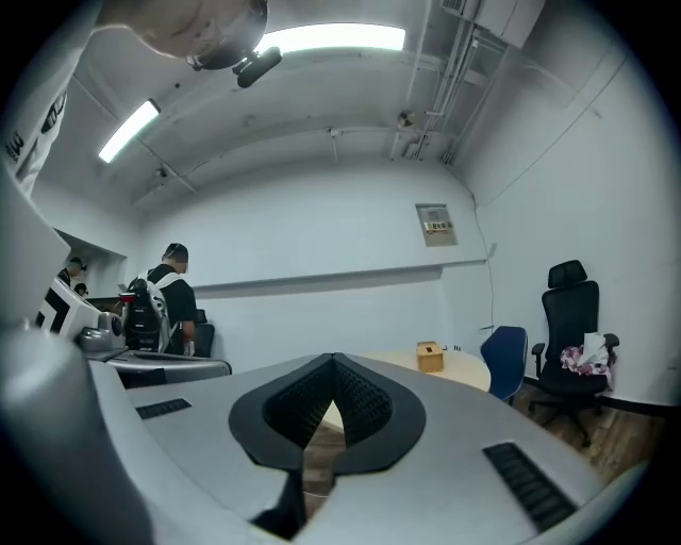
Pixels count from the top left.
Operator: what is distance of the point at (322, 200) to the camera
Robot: 1.75 m
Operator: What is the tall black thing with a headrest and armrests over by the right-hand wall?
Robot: an office chair
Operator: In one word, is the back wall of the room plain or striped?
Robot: plain
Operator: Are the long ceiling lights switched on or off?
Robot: switched on
